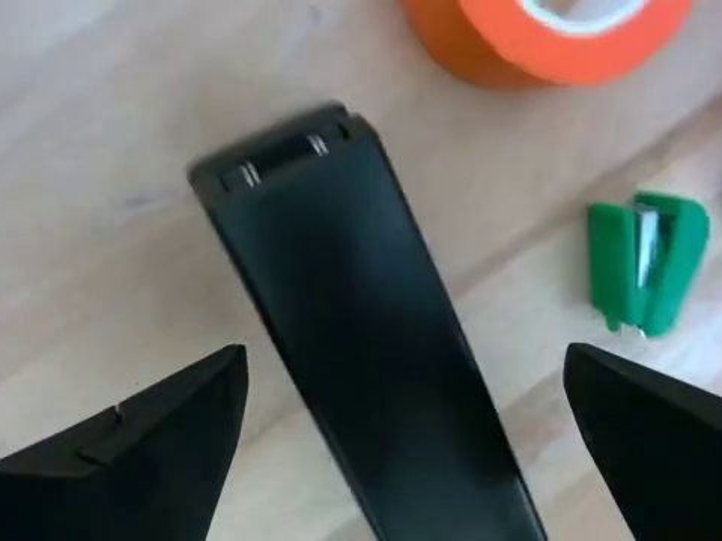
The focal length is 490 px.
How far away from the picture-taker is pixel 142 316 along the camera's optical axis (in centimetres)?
11.1

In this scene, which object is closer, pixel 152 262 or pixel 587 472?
pixel 152 262

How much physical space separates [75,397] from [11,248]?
0.037m

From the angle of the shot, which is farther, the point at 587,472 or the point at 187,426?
the point at 587,472

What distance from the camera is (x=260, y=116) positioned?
0.105 m

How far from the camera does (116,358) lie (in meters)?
0.112

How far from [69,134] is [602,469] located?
124 mm

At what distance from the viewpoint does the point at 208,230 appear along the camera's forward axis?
0.109 meters

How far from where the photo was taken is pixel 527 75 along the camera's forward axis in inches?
3.74

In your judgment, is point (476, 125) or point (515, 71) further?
point (476, 125)

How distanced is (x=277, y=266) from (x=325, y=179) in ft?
0.059

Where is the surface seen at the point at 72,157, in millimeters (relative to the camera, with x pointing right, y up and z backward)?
(-58, 23, -98)

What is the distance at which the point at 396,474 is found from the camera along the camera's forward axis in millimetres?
105

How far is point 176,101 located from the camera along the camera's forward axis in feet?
0.329

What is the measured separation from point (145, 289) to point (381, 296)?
2.14 inches

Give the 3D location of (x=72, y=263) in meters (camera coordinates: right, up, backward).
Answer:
(-0.062, 0.001, -0.104)

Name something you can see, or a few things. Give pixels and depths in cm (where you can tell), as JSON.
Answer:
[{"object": "orange ring-shaped tape roll", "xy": [551, 35]}, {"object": "long black stapler", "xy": [355, 331], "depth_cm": 9.5}, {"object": "pale wooden table", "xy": [9, 196], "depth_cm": 9.7}]

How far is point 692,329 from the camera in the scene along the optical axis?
6.27 inches
